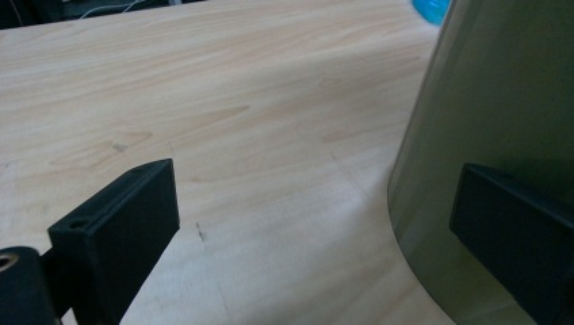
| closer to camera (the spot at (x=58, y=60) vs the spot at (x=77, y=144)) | the spot at (x=77, y=144) |
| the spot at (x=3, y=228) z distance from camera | 6.2 inches |
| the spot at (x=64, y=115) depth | 8.4 inches |
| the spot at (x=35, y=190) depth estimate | 6.8 inches |
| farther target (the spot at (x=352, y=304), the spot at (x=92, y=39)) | the spot at (x=92, y=39) |
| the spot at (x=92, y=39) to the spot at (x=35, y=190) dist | 6.9 inches |
